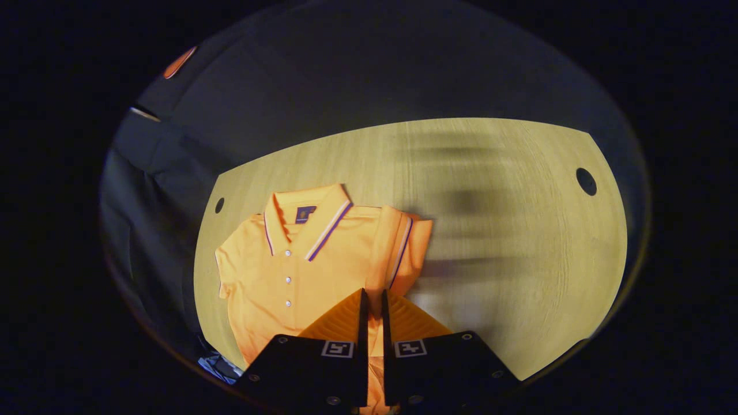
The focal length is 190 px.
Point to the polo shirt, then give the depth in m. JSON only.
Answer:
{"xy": [287, 270], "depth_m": 0.225}

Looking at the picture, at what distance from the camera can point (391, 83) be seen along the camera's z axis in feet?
0.604

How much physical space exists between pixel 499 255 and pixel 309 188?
0.281 meters

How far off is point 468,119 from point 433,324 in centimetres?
31.5

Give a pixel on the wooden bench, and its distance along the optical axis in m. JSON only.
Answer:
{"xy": [519, 231], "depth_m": 0.158}

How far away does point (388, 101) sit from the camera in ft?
0.729

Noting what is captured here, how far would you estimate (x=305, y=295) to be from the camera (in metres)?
0.201

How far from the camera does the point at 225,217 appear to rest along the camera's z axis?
345mm

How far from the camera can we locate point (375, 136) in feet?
0.921

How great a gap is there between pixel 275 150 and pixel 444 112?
0.360 m

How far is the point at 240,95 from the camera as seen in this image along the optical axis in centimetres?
17.9

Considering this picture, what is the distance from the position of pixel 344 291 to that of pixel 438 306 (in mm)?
104

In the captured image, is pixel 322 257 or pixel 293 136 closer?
pixel 322 257

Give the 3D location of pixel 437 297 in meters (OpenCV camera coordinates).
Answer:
(0.070, 0.100, 0.163)

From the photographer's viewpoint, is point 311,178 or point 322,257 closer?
point 322,257

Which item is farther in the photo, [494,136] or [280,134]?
[280,134]

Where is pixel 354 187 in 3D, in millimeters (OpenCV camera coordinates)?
(-22, -39, 253)

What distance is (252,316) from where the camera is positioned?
0.210 meters

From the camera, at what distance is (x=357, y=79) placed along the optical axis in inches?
7.09
